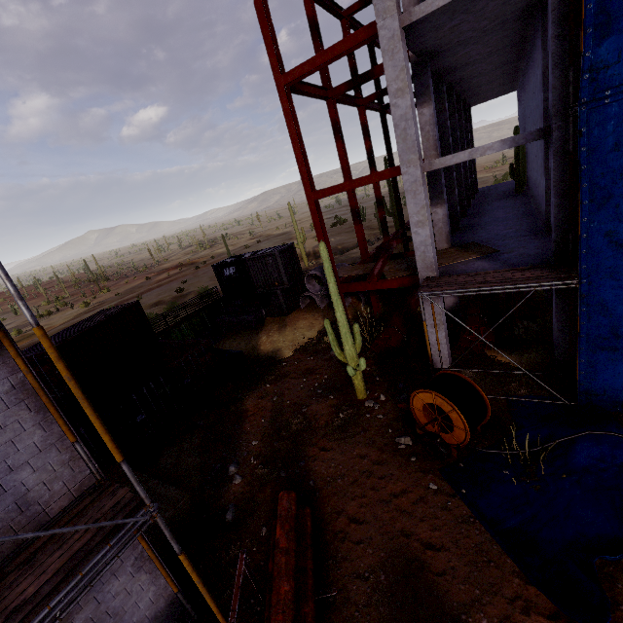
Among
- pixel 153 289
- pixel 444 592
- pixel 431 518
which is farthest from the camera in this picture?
pixel 153 289

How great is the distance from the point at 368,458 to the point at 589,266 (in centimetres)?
786

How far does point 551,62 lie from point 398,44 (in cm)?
397

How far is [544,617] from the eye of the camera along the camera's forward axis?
5.48 metres

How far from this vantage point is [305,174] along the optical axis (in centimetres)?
1214

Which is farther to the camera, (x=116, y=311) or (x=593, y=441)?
(x=116, y=311)

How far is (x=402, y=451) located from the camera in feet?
31.3

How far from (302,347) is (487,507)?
11.6 metres

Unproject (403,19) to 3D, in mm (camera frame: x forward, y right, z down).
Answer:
(8938, 2639, -8365)

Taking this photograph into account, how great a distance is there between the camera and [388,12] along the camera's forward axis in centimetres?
878

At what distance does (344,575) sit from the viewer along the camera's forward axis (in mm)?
6926

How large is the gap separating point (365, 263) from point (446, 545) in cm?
1263

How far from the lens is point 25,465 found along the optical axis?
4719 mm

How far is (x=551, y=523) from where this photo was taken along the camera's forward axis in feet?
21.9

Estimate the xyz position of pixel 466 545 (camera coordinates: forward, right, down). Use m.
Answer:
(6.81, 3.39, 5.12)

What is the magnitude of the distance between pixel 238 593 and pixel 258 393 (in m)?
9.22

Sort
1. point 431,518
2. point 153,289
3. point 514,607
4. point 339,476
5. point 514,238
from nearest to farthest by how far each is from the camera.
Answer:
point 514,607 → point 431,518 → point 339,476 → point 514,238 → point 153,289

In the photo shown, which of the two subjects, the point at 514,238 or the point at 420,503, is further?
the point at 514,238

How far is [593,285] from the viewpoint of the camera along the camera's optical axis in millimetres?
7801

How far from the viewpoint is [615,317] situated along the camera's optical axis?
25.8 ft

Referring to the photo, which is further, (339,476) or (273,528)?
(339,476)

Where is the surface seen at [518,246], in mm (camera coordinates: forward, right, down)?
(12305, 8171, -2557)

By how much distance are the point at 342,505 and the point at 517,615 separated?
4056mm
